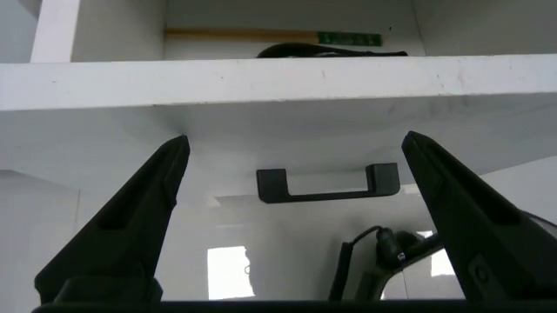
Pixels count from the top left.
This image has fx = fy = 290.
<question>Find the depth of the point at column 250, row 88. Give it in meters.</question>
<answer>Close to 0.114 metres.</answer>
